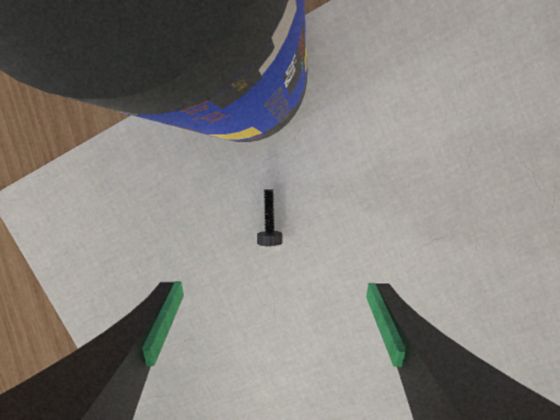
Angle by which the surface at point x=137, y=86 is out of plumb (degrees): 32 degrees
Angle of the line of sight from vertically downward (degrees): 11 degrees
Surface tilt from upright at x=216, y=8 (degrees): 33 degrees
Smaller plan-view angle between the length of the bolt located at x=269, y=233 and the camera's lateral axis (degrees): 89 degrees
